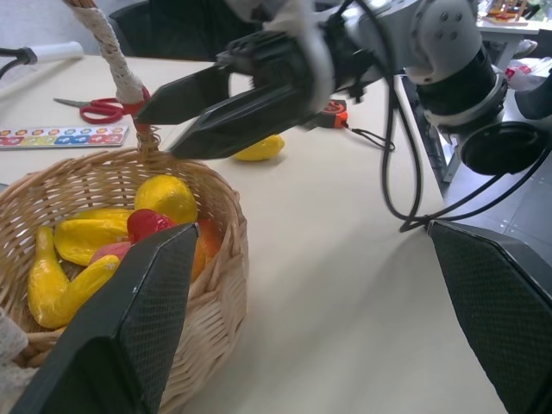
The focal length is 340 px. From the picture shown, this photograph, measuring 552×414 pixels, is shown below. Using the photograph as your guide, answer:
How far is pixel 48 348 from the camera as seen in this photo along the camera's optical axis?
0.522ft

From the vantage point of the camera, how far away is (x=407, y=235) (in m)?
0.375

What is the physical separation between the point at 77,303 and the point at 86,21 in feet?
0.594

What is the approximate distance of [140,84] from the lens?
24.1 cm

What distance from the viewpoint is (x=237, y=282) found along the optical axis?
22.9 centimetres

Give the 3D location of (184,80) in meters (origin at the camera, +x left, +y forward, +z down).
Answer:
(0.061, 0.233, -0.087)

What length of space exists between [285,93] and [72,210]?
236 mm

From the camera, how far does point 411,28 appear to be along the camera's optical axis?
0.752 ft

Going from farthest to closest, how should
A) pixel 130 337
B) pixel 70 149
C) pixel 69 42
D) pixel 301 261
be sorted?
pixel 69 42, pixel 70 149, pixel 301 261, pixel 130 337

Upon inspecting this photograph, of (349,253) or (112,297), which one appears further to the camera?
(349,253)

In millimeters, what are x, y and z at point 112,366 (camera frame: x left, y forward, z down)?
(27, 56, 26)

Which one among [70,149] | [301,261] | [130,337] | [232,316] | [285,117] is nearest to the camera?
[130,337]

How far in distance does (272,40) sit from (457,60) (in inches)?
5.75

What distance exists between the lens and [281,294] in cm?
31.0

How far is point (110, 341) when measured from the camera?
54mm

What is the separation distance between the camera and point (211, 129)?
0.515 ft

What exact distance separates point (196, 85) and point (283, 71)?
3.42 inches

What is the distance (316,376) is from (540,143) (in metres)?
0.263

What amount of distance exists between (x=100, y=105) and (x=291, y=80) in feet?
1.789

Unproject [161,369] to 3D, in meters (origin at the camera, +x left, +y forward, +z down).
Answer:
(0.023, 0.069, 0.033)

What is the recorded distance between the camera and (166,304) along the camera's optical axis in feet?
0.242

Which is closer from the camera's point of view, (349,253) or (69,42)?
(349,253)

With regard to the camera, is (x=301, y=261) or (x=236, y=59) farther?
(x=301, y=261)
